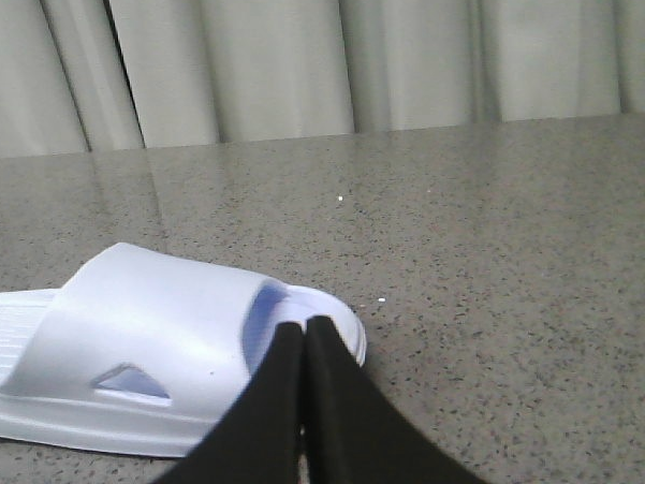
Q: The slipper at (x=128, y=360) — left of the gripper or not?
A: Yep.
Q: How far should the fingers shift up or down, in the wrist frame, to be in line with the slipper at (x=128, y=360), in cm? Roughly is fine. Leave out the unit. Count down as positive.
A: +5
Q: How far ahead of your fingertips is the slipper at (x=128, y=360), counting only the way the gripper faces, in cm? Roughly is fine. Leave out the unit.
A: 7
